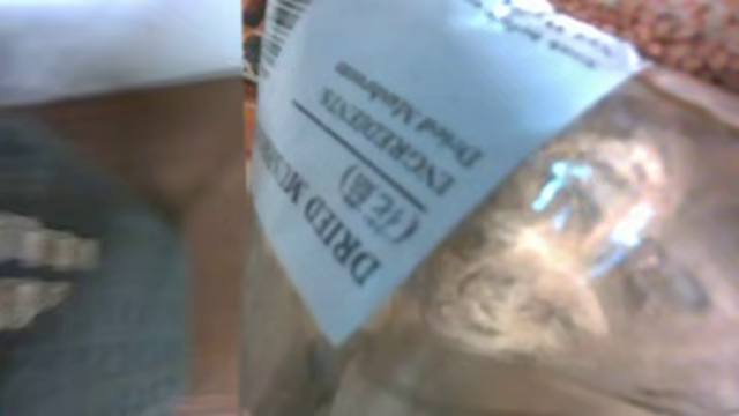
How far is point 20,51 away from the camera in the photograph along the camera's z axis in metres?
0.413

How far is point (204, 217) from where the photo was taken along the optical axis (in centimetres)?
44.1

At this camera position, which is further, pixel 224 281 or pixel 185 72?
pixel 185 72

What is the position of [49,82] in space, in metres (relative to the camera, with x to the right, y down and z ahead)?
(-0.398, -0.155, 0.465)

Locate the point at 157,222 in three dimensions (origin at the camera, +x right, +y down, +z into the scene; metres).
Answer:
(-0.244, 0.018, 0.436)

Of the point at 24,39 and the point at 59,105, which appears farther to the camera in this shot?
the point at 59,105

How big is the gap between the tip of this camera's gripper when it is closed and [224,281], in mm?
365

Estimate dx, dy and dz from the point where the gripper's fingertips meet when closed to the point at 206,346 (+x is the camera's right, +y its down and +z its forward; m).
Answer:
(-0.172, 0.115, 0.306)

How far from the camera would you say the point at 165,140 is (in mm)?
472

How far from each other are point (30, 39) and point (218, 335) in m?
0.376

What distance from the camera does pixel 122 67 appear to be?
0.457 metres

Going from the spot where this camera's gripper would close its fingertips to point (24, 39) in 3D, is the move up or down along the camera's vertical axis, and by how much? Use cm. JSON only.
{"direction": "up", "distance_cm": 21.3}

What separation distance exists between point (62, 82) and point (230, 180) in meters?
0.252

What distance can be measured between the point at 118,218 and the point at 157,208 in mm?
47

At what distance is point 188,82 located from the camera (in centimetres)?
49.4

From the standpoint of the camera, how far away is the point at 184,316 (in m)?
0.391

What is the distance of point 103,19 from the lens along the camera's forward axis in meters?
0.384

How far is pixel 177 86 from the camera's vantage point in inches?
19.41

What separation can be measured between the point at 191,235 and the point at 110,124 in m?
0.196

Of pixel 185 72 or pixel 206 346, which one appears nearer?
pixel 206 346

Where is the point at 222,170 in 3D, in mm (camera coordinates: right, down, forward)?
(-176, -44, 457)

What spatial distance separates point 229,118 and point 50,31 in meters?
0.194

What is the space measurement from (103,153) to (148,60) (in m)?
0.131

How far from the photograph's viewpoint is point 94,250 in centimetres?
38.5
